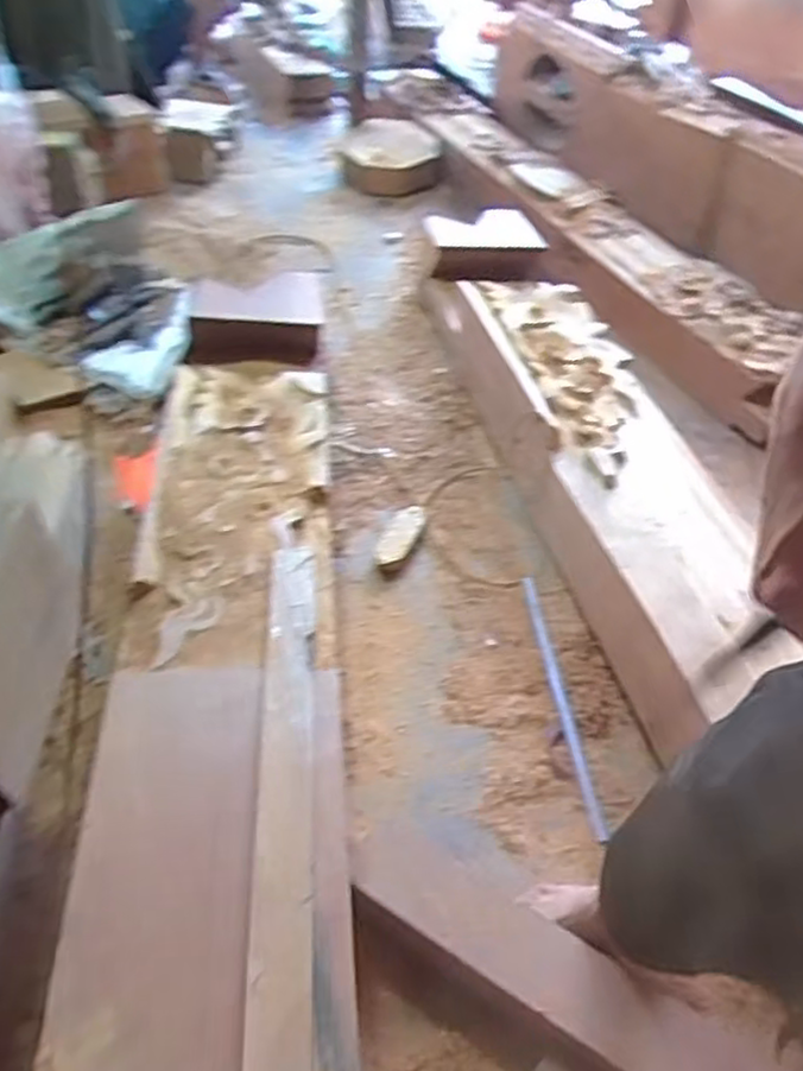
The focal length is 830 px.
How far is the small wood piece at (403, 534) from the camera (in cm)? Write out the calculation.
Edges: (421, 506), (380, 569)
Real size: about 14.8 cm
Size in pixels = sqrt((421 - 380)^2 + (569 - 506)^2) = 75 px
Distance = focal length * real size / size in pixels = 830 * 14.8 / 75 = 163.8 cm
